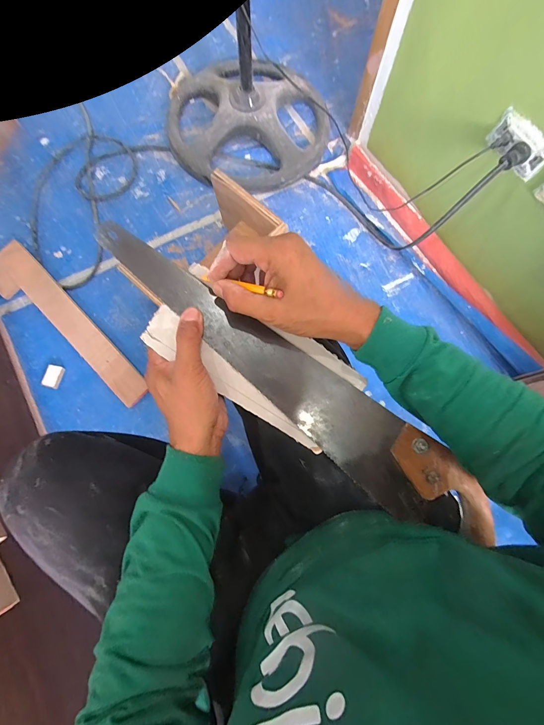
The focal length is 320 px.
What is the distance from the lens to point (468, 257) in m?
0.836

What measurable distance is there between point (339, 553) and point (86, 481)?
27.3 centimetres

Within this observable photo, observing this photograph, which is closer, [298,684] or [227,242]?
[298,684]

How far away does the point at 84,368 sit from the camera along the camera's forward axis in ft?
2.655

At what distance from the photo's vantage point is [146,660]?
0.272 m

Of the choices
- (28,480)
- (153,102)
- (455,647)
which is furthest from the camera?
(153,102)

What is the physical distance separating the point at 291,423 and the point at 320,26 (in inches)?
54.01

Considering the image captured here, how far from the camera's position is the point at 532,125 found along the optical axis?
0.573 metres

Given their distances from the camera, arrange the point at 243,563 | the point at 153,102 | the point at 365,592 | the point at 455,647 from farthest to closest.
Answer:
the point at 153,102 → the point at 243,563 → the point at 365,592 → the point at 455,647

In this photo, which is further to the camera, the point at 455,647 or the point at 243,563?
the point at 243,563

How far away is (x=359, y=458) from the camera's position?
366 millimetres

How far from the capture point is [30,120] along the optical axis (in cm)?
91.8

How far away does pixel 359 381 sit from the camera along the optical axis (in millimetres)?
372

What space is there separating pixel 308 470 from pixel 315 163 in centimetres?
88.6

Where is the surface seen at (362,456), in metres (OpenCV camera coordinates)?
(0.103, 0.108, 0.367)

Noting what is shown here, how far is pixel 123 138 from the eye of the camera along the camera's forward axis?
939 mm

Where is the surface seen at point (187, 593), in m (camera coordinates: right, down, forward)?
(-0.080, 0.220, 0.307)

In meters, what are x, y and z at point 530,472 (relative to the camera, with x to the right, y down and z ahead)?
(0.240, 0.103, 0.300)

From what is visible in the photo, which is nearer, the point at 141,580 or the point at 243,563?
the point at 141,580

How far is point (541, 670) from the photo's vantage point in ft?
0.543

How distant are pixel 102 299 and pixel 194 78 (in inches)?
29.05

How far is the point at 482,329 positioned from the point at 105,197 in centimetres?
106.5

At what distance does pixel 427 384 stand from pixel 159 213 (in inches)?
34.34
